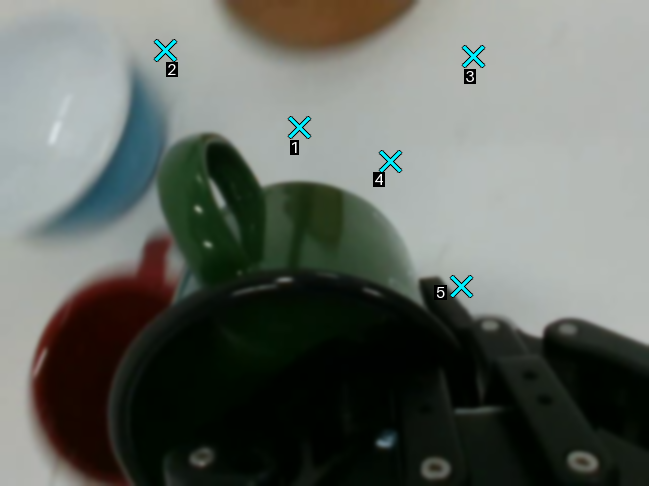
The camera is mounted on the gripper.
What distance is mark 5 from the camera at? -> 312 millimeters
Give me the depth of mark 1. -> 370 millimeters
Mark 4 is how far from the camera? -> 344 millimeters
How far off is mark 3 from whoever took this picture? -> 344 millimeters
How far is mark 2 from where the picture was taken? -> 418 millimeters
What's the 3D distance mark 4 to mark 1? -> 63 millimeters
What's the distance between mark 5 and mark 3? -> 131 millimeters
